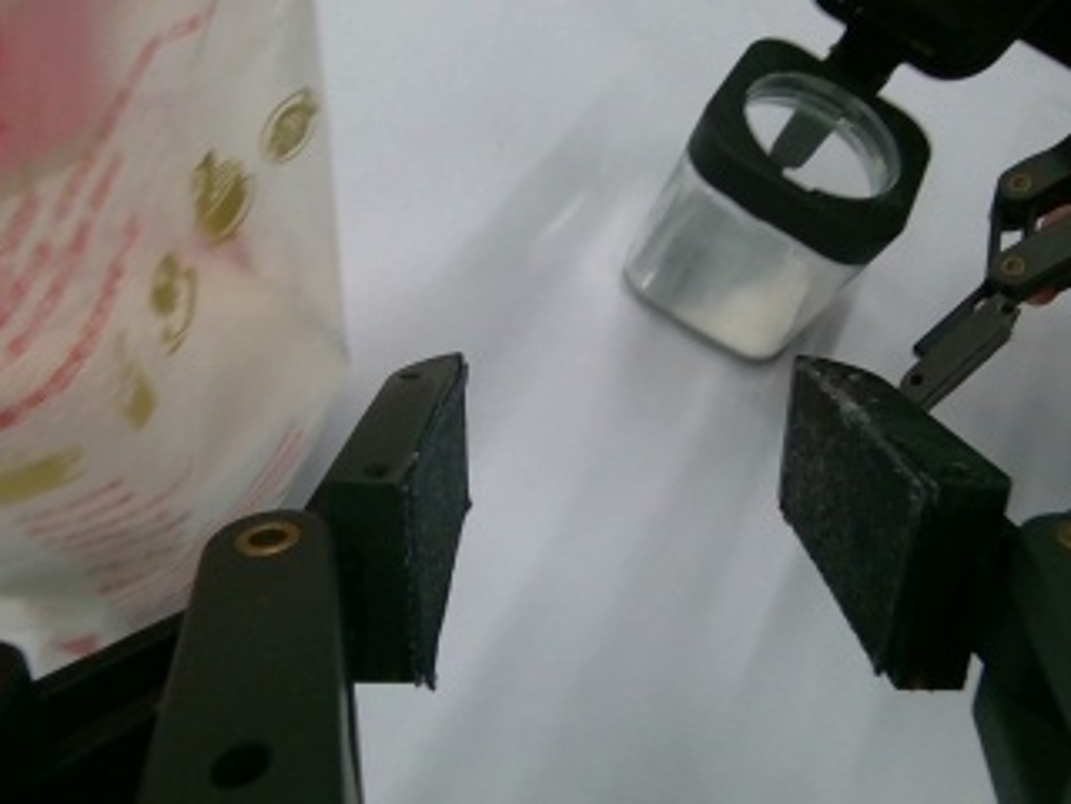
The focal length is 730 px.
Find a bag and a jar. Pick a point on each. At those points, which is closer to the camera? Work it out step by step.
Bag: pixel (78, 286), depth ≈ 9.5 cm
Jar: pixel (784, 216), depth ≈ 22.5 cm
Compare the depths: 9.5 < 22.5
Closer to the camera: bag
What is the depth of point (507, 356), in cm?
26.4
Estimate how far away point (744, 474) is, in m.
0.269
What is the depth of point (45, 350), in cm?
9.3
